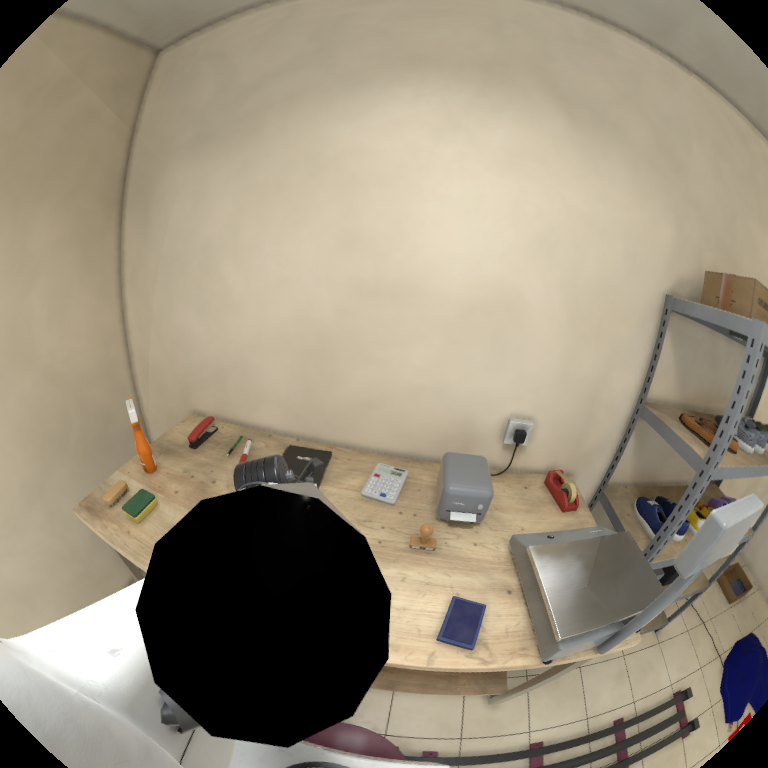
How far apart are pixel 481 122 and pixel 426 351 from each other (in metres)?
0.68

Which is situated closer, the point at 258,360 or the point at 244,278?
the point at 244,278

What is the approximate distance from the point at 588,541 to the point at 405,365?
0.67 metres

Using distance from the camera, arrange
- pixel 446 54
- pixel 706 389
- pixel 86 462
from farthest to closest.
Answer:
1. pixel 86 462
2. pixel 706 389
3. pixel 446 54

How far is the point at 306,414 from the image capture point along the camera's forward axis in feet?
3.17

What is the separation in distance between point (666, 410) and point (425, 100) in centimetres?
121.1

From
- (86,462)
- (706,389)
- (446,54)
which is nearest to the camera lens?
(446,54)

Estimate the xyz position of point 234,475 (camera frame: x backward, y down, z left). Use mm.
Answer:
(-383, 132, 216)

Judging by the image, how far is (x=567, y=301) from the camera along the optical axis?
701mm

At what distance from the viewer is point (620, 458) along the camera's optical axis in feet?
2.62

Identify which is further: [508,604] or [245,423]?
[245,423]

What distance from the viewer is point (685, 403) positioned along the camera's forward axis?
0.71m

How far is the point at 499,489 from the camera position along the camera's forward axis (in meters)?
0.84

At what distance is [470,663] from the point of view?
0.36 m

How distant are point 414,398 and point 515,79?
1.03 m

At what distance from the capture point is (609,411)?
0.79m

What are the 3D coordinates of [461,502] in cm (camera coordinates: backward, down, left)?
(-66.2, 28.3, -18.5)

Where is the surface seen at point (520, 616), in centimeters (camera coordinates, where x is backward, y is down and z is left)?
(-44.4, 48.2, -28.3)

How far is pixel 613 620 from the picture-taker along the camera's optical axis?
0.31 m

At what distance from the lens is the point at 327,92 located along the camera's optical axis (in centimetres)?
56.7

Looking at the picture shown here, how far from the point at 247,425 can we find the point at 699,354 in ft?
5.60

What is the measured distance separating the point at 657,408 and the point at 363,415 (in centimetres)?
99.8

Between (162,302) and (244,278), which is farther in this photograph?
(162,302)
